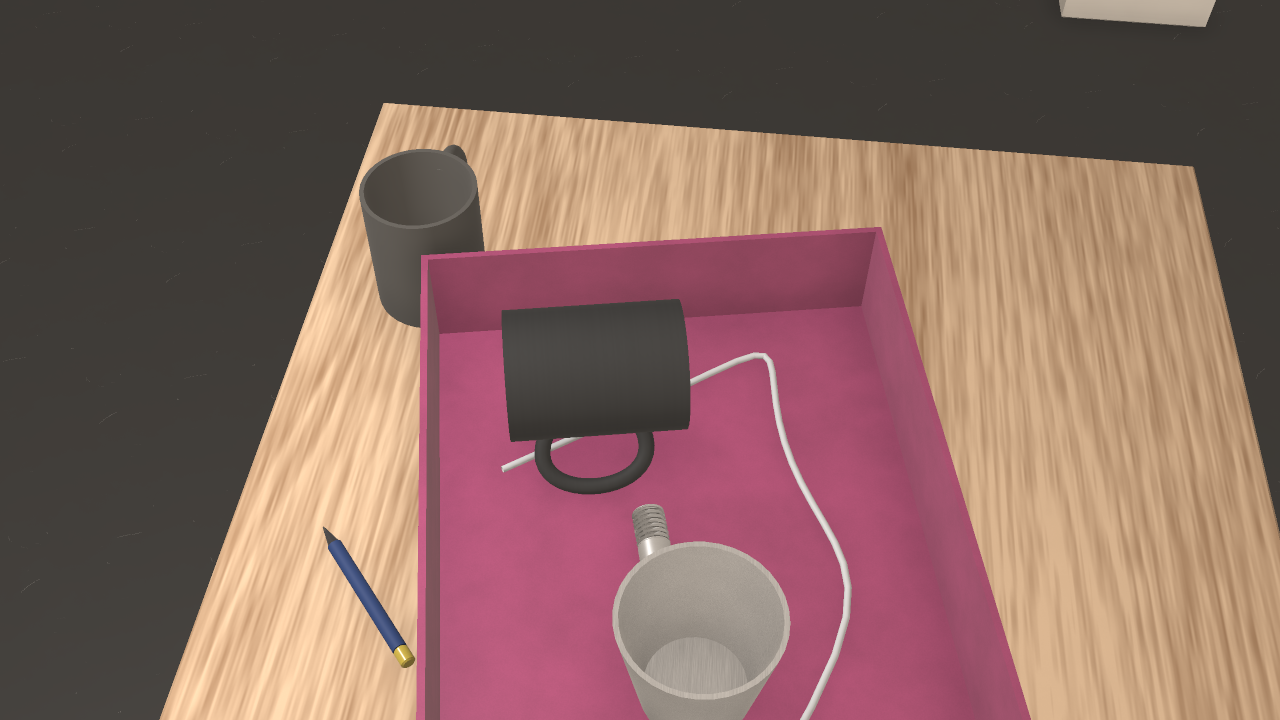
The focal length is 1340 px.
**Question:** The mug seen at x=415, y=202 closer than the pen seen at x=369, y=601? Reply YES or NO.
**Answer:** NO

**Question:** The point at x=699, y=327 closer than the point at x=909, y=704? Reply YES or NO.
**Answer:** NO

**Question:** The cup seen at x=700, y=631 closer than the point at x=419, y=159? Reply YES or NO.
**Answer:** YES

